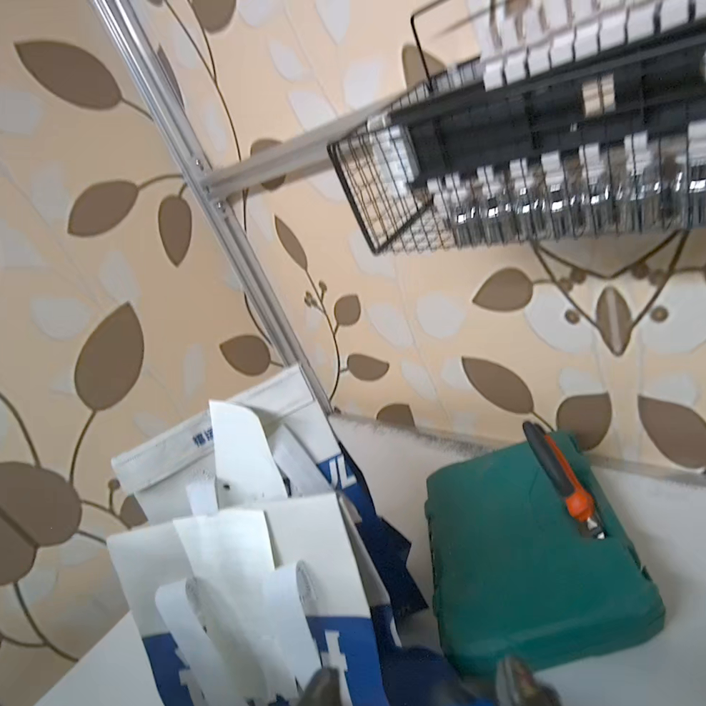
**Question:** from the fingertips, is the white receipt at pixel (246, 469) under 700 millimetres away
**Answer:** yes

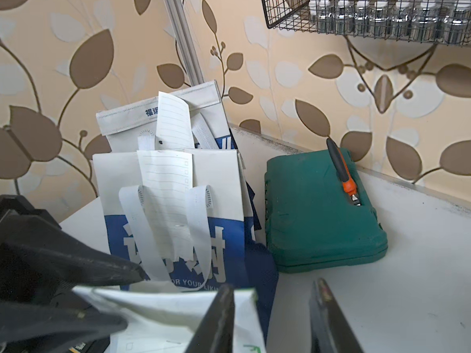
**Question:** from the fingertips, is the white receipt at pixel (173, 119) under 800 millimetres away
**Answer:** yes

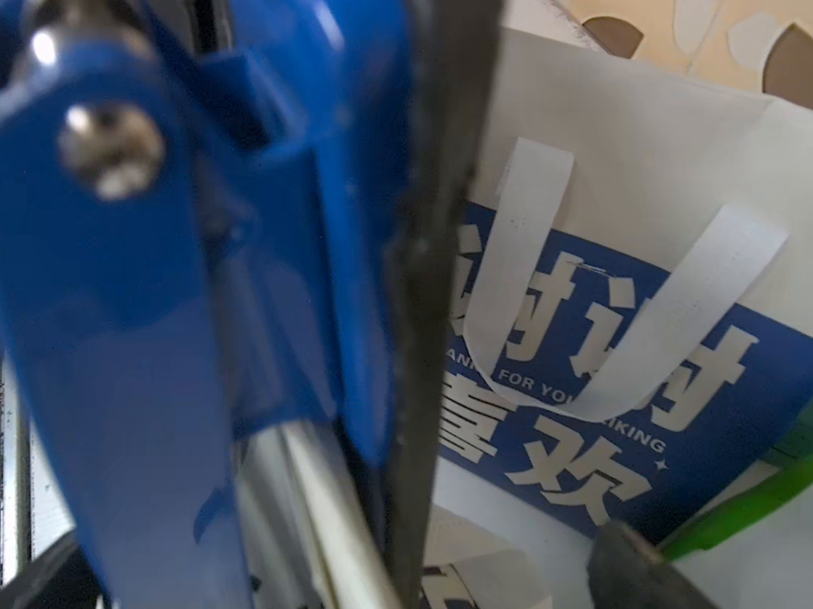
**Question:** from the fingertips, is the blue-and-white bag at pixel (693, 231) under 300 millimetres away
**Answer:** yes

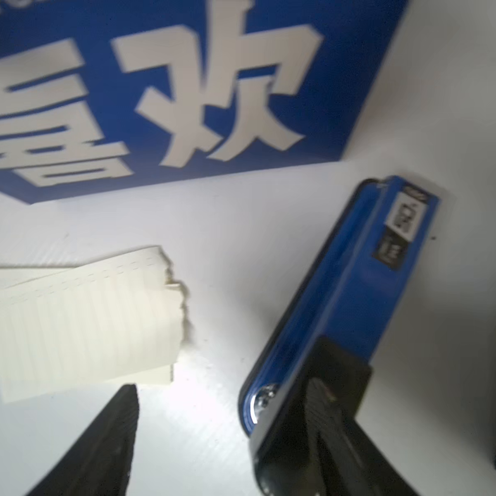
**Question:** from the fingertips, is the thin white lined paper receipt under 260 millimetres away
**Answer:** yes

